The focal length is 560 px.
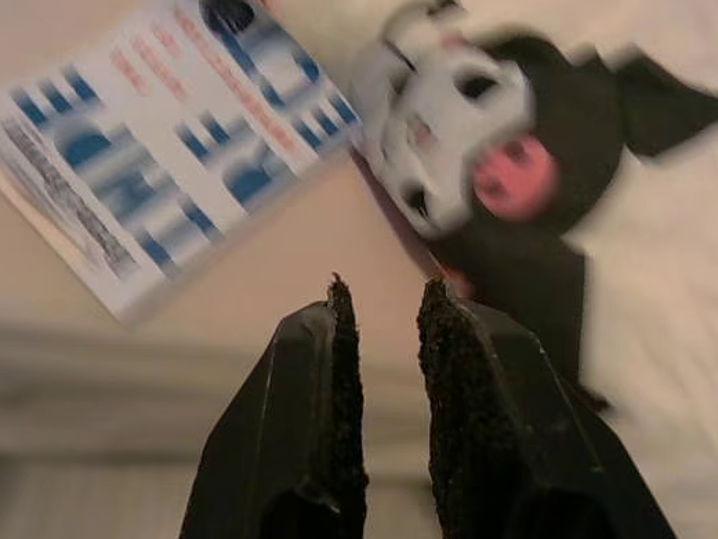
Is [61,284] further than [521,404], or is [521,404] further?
[61,284]

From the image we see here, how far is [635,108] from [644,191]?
0.04 metres

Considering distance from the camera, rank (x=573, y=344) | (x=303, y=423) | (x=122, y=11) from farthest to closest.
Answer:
(x=122, y=11) > (x=573, y=344) > (x=303, y=423)

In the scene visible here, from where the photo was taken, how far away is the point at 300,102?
342 millimetres

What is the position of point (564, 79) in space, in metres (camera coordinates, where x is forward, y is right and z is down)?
(0.280, 0.101, -0.094)

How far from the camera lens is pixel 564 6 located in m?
0.31

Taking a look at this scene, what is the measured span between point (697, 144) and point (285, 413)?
275mm

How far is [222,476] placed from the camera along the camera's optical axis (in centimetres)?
6.2

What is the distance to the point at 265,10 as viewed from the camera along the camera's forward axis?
35.8 centimetres

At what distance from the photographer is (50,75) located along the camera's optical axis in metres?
0.30

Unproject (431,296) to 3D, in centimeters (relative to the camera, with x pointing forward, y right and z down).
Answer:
(10.7, 1.4, 0.5)

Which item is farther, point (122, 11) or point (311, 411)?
point (122, 11)

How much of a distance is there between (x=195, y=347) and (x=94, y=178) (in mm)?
107

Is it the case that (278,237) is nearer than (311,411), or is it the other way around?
(311,411)

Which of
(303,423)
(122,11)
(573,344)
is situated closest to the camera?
(303,423)

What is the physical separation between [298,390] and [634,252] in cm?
23.0

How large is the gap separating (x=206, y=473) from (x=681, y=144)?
11.01 inches

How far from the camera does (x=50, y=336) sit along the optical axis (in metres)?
0.29

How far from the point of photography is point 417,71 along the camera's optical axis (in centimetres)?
30.0

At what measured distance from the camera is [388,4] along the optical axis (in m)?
0.31

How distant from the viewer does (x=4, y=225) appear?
300 mm

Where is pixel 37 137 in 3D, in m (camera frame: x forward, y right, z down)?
(0.292, -0.174, -0.071)
